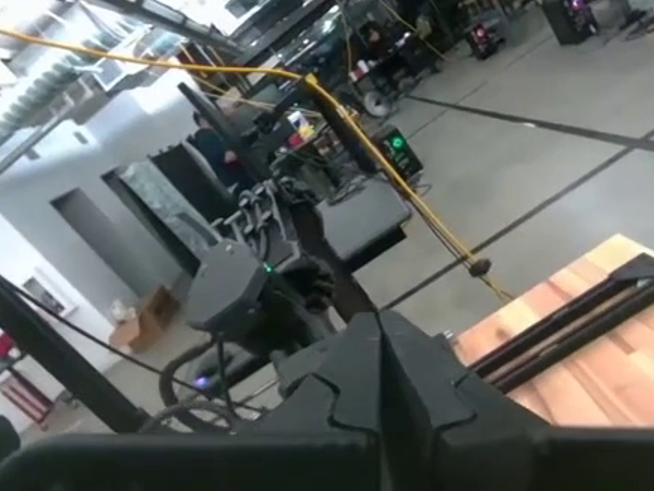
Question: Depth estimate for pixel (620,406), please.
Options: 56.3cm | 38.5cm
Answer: 56.3cm

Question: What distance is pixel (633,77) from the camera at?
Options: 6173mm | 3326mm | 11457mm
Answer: 3326mm

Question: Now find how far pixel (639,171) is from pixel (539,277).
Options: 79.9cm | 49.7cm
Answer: 79.9cm

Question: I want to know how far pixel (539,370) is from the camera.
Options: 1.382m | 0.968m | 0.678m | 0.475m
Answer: 0.678m

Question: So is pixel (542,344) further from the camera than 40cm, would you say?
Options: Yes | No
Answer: Yes

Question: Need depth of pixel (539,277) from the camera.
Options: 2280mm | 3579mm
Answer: 2280mm

